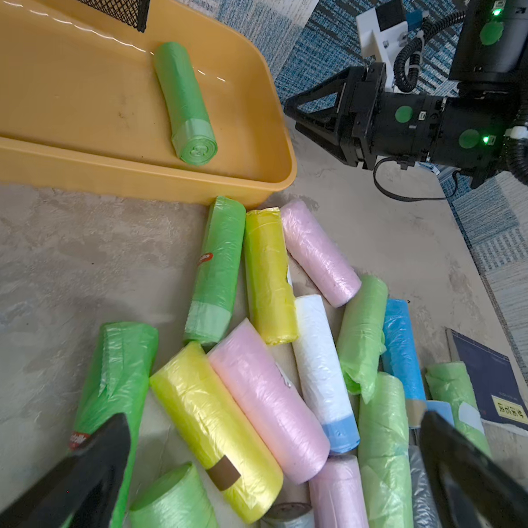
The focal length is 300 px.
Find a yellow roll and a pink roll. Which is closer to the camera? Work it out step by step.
Yellow roll: pixel (214, 425), depth ≈ 22.0 cm
Pink roll: pixel (261, 389), depth ≈ 24.8 cm
Comparison: 22.0 < 24.8
Closer: yellow roll
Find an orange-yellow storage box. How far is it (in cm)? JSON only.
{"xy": [5, 92], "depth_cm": 27.5}
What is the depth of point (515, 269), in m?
0.674
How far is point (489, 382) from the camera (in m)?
0.502
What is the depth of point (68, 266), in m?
0.244
